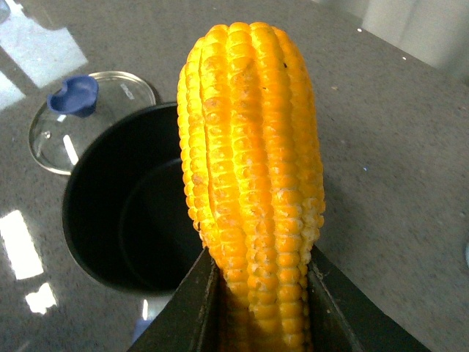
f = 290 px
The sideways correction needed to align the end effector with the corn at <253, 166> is 0.003 metres to the left.
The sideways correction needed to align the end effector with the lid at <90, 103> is 0.169 metres to the left.
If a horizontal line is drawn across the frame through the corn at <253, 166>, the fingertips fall below it.
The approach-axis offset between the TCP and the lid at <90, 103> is 0.245 metres.
